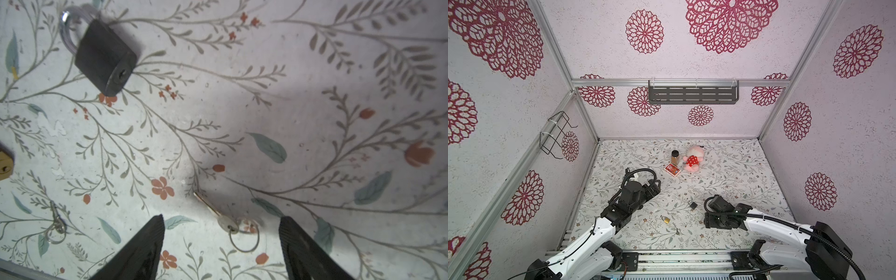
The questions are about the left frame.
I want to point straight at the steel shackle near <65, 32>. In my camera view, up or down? Up
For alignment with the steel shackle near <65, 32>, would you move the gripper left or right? Left
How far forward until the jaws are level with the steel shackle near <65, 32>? Roughly 66mm
